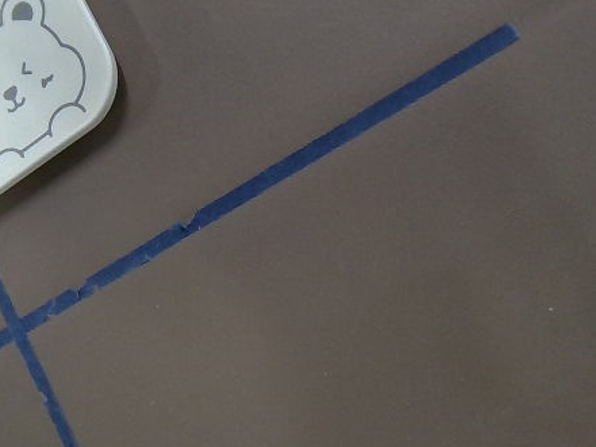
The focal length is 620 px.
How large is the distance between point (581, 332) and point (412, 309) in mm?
77

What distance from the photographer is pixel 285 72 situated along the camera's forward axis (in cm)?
33.4

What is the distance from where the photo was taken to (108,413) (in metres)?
0.358

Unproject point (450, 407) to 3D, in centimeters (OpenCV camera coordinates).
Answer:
(7.6, 9.1, 31.3)

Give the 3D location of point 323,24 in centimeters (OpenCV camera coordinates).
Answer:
(1.3, -10.3, 32.9)

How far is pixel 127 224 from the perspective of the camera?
1.168 ft

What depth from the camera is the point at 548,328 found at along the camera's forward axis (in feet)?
0.992

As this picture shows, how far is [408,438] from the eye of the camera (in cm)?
31.7

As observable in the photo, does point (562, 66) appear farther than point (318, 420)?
No

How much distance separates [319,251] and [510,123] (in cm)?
11.1

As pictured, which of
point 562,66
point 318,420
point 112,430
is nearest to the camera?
point 562,66

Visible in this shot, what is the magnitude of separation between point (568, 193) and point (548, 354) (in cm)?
7.6

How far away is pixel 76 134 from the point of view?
1.150 feet

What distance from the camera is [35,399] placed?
14.60 inches

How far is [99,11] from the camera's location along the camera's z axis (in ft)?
1.183

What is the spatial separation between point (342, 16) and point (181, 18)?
3.55 inches

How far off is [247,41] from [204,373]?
18.4cm

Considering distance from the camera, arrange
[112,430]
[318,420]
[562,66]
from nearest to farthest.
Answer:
[562,66], [318,420], [112,430]

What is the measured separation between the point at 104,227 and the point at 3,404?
13.3cm

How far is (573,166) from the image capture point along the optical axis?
30.0 cm

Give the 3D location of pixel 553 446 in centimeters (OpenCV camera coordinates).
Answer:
(12.1, 10.6, 30.1)

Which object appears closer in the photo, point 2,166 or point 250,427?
point 250,427
